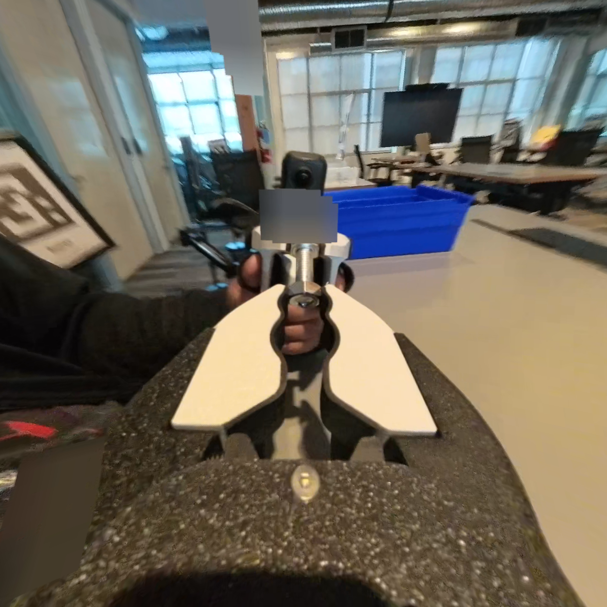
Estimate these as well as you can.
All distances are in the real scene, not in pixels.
If I drew a straight line from pixel <490, 370> to pixel <166, 243>, how long would it be? Tell me briefly. They're about 3.63 metres apart.
Which has the larger distance to the camera, pixel <452, 123> or pixel <289, 277>? Tell me briefly. Pixel <452, 123> is further.
please estimate depth for pixel <166, 243>
Tell me briefly. It's about 3.22 metres away.
In the actual world, pixel <294, 23> is how far from pixel <289, 277>? Tell me briefly. They're about 5.58 metres apart.
I'm trying to figure out if pixel <400, 122> or pixel <294, 23> is closer to the camera. Which? Tell me briefly. Pixel <294, 23> is closer.
Tell me the distance from the viewpoint to pixel <460, 473>. Tell me briefly. It's roughly 0.05 metres from the lens.
